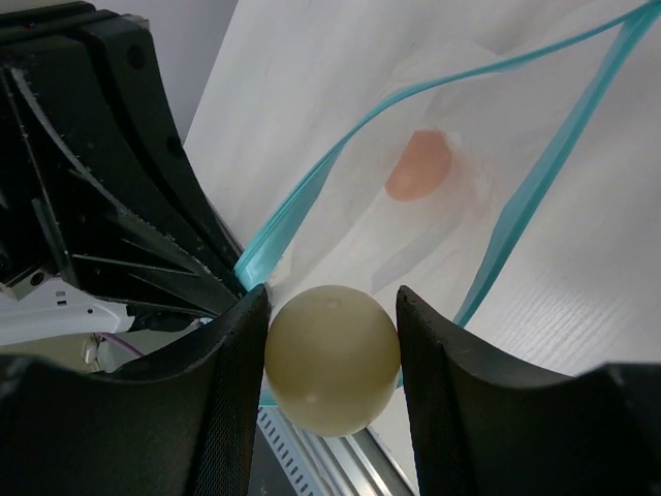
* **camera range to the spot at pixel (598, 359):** 282 millimetres.
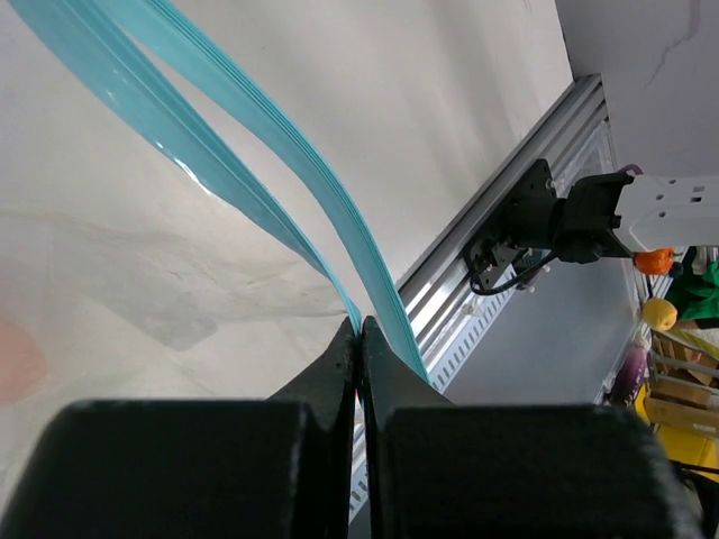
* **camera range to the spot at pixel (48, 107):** 250 millimetres.
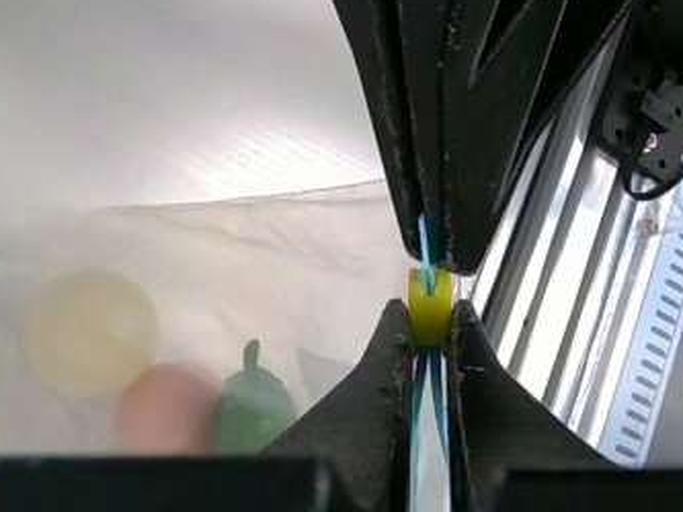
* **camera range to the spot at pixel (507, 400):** 96 millimetres.
